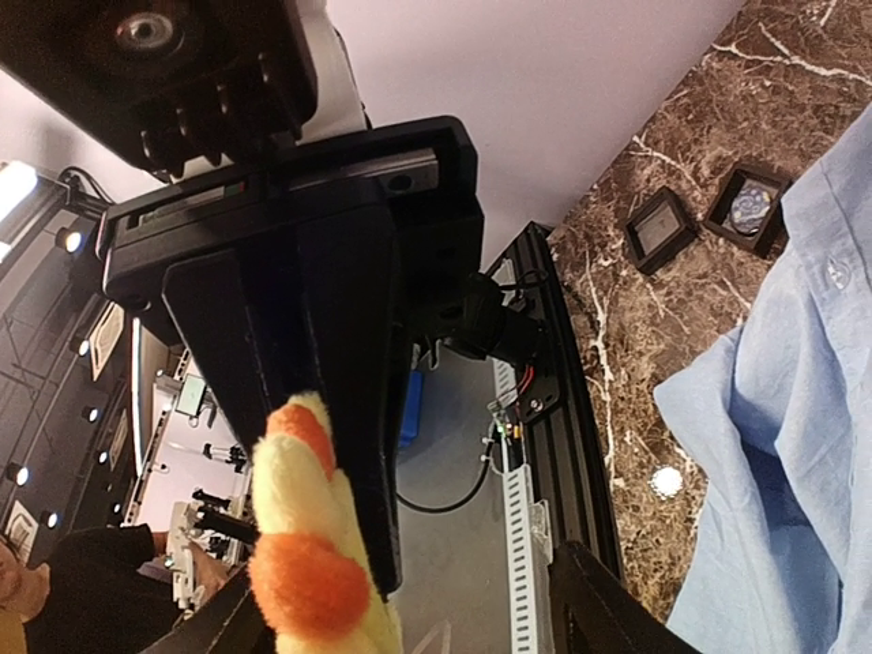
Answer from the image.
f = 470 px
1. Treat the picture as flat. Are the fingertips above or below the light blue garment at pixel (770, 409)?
below
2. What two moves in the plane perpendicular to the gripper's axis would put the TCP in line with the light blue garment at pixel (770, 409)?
18.9 cm right / 4.1 cm down
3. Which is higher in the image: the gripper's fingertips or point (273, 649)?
the gripper's fingertips
